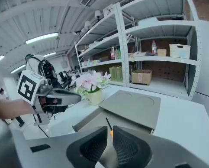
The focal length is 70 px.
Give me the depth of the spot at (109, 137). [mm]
172
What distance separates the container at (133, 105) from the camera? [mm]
240
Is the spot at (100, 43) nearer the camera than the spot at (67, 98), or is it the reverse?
spot at (67, 98)
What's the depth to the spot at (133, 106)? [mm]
232
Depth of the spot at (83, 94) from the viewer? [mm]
317
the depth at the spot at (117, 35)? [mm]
942
